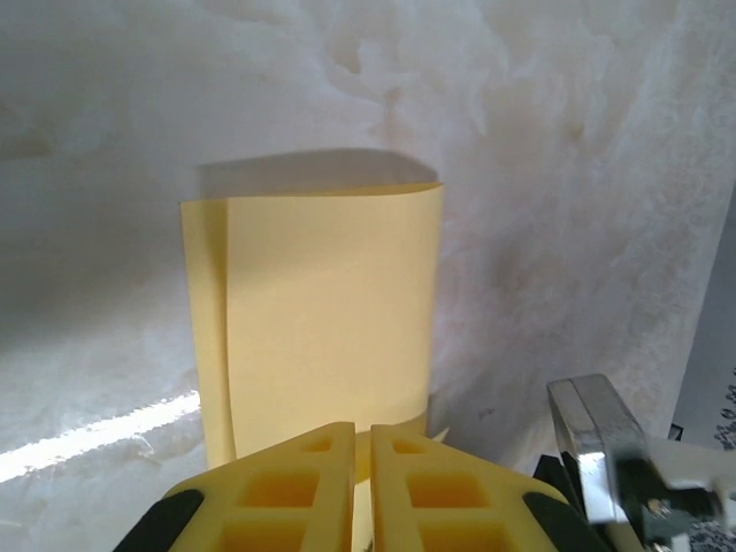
Input: pointing at the paper near (328, 299): required horizontal and vertical move
In cm, please. Just the number. Positive means left and down.
Output: (1.1, -0.5)
Input: Range to the paper near (328, 299)? In cm, please. Just the number.
Output: 14.0
